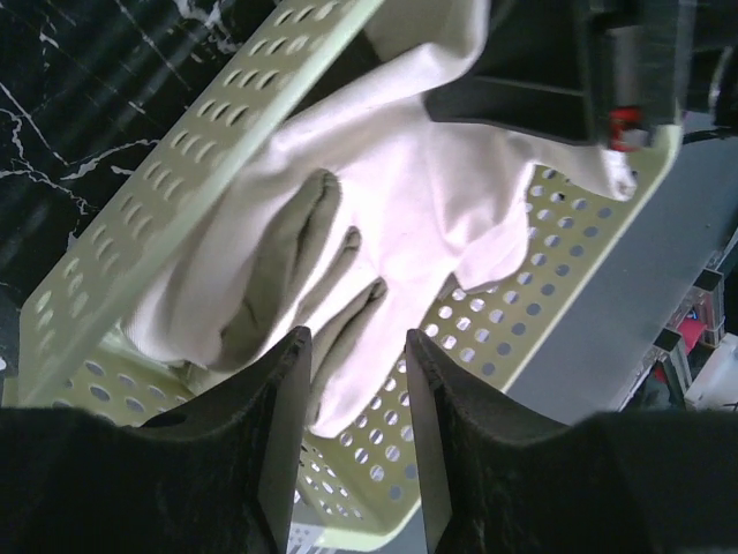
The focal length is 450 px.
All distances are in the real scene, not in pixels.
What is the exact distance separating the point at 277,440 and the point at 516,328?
0.21 m

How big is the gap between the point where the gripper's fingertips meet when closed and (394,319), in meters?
0.07

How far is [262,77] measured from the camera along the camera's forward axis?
0.457ft

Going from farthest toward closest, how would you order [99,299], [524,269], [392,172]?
1. [524,269]
2. [392,172]
3. [99,299]

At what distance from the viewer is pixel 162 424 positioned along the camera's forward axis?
2.81 inches

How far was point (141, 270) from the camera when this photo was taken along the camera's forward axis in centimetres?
11.5

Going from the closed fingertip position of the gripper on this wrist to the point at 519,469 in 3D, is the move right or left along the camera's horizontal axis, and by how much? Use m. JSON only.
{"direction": "right", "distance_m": 0.017}

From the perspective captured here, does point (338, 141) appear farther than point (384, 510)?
No

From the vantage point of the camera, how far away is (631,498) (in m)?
0.03

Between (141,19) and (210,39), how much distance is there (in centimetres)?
2.5

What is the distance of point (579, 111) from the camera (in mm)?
167

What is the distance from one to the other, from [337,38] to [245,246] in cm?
7.7

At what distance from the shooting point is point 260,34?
0.17 metres

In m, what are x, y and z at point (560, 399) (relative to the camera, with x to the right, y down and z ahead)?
(0.243, 0.143, 0.543)

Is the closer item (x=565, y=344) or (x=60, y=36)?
(x=60, y=36)

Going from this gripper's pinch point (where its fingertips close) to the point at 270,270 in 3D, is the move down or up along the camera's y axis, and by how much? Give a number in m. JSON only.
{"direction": "up", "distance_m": 0.023}

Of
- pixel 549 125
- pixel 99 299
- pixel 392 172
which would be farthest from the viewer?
pixel 392 172

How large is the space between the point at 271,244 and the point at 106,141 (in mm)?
73

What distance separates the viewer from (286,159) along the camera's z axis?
0.17 m

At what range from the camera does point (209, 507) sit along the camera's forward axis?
5.8cm

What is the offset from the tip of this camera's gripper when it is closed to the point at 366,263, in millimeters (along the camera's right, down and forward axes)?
(3, -27, 60)

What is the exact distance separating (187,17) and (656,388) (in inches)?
36.11

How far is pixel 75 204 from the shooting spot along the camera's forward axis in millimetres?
170

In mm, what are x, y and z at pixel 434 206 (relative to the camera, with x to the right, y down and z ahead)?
(37, -37, 226)

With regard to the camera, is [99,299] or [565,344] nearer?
[99,299]

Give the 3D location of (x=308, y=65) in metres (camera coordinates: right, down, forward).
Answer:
(-0.014, -0.057, 0.119)

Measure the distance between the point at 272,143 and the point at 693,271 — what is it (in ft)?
2.39
